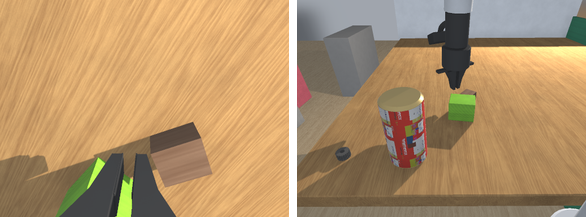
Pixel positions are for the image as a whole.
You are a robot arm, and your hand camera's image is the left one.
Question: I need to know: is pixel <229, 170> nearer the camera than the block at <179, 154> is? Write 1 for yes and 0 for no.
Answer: 0

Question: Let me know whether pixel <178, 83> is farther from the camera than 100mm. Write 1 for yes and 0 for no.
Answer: 1

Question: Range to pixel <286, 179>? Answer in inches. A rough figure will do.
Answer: Approximately 7in

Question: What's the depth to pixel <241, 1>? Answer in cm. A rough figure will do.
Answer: Approximately 12cm

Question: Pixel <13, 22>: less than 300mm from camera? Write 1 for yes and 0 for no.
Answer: 1

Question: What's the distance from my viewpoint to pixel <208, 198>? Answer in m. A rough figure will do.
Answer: Approximately 0.18m

